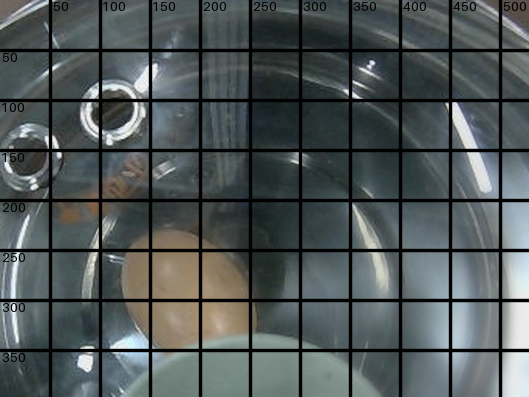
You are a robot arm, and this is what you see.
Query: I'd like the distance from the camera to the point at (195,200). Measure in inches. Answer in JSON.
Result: {"answer_in": 11.1}
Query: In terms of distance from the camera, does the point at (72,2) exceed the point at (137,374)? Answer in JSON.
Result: {"answer": false}
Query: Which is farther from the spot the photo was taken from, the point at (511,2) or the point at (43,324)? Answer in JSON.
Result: {"answer": "point at (511,2)"}
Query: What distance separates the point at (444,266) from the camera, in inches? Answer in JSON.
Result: {"answer_in": 11.2}
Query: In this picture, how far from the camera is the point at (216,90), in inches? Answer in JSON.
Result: {"answer_in": 9.9}
